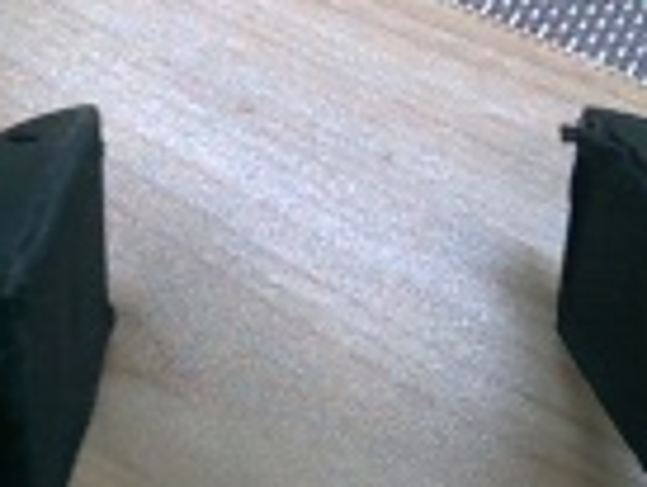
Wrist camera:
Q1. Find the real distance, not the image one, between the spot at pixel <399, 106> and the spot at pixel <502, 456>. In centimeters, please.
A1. 4.2

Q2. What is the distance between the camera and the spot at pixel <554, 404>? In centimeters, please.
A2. 10.7

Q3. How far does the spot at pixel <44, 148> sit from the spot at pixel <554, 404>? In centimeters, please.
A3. 5.7

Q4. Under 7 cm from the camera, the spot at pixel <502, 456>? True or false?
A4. false

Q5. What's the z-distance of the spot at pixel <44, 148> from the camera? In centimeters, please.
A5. 8.7

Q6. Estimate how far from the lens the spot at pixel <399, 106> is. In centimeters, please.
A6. 12.2

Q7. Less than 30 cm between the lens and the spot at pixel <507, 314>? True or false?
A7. true

